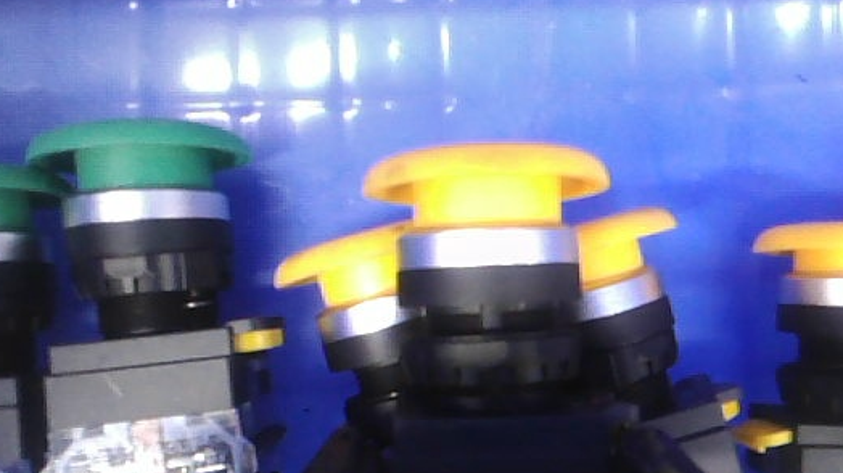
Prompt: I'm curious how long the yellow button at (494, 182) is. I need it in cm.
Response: 3.7

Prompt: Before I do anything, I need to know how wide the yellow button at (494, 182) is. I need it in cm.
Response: 1.2

